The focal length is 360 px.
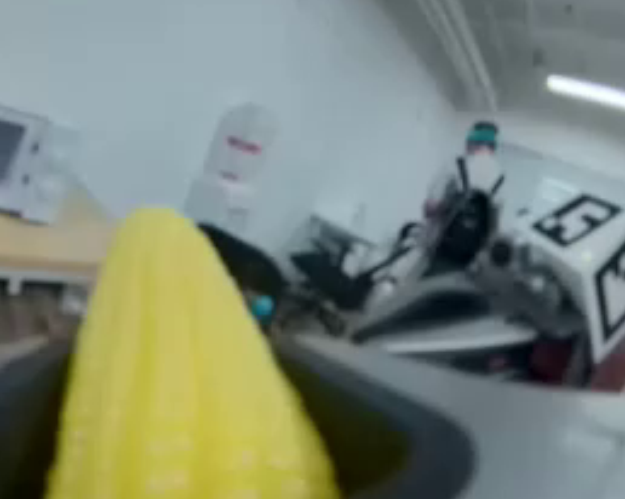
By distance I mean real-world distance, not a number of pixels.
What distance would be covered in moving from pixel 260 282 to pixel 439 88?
162.91 inches

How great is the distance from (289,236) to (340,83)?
4.223 feet

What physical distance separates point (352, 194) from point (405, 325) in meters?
3.426

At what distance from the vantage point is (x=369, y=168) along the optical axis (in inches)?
145.72

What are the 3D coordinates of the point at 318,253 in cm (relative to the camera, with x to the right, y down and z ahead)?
(4.6, 2.8, 287.3)

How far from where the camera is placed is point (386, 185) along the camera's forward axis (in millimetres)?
4186

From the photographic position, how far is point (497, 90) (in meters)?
4.596

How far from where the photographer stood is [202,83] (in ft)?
5.801

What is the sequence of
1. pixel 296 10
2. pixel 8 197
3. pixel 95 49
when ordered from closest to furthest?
pixel 8 197 → pixel 95 49 → pixel 296 10

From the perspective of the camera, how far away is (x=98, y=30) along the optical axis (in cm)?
118.8

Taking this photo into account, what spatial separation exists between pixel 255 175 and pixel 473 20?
2.933 metres

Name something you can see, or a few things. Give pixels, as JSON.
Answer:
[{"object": "corn", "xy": [182, 442]}]

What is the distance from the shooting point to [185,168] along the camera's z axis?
1.934m

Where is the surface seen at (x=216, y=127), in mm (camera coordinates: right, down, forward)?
(-524, -700, 1984)

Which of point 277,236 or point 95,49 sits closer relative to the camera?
point 95,49

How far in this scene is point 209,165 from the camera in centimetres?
203.1

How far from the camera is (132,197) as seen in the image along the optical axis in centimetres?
173.2

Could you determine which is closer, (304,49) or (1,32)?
(1,32)
